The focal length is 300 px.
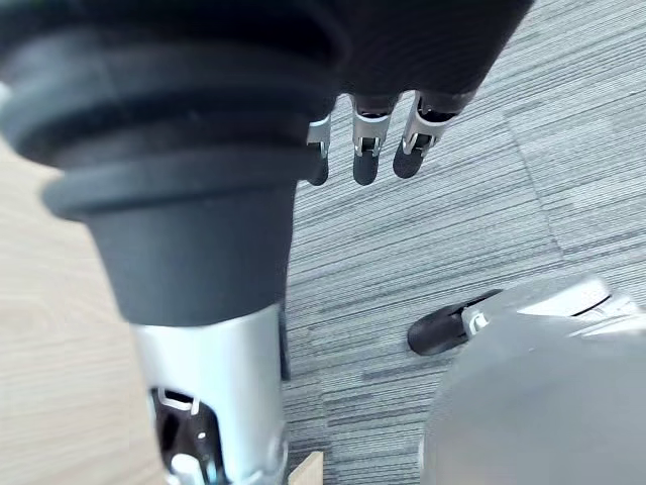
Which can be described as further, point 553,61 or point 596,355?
point 553,61

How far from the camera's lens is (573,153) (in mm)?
529

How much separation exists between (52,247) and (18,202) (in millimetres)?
55

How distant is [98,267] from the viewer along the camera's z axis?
1.239ft

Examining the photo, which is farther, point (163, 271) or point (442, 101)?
point (442, 101)

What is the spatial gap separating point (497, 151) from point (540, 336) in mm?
538

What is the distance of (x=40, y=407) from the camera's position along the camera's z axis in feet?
0.93

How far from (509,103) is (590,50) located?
16.5cm

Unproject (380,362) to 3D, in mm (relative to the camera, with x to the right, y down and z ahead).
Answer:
(125, 207, 584)

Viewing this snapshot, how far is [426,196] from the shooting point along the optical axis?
612 millimetres

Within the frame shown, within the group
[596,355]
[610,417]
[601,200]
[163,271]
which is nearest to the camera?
[163,271]

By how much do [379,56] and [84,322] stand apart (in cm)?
41.0

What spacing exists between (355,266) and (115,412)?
0.46 meters

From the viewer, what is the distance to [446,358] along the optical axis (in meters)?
0.55

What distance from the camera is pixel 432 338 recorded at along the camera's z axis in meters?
0.53

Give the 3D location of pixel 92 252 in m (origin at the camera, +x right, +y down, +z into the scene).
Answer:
(-0.277, -0.003, 0.376)

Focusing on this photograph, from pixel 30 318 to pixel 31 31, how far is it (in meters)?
0.37

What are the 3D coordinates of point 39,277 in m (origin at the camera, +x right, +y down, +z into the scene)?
(-0.289, 0.024, 0.316)

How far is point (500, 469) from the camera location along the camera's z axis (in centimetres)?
9.4

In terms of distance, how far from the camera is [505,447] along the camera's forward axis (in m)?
0.10

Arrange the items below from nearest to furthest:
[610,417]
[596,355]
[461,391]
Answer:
[610,417] → [596,355] → [461,391]

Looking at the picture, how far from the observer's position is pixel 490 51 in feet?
0.23
